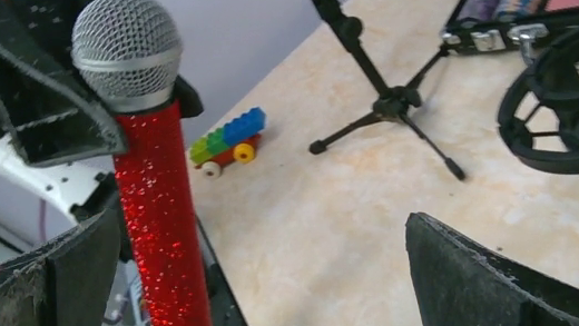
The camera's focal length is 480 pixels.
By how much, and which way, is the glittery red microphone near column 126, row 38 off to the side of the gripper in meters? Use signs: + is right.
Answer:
-0.061
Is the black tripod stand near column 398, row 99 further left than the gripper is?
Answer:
no
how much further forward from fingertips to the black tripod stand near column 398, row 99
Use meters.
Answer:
0.298
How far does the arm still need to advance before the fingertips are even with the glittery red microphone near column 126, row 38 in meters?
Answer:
0.095
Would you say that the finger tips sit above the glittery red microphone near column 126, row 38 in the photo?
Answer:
no
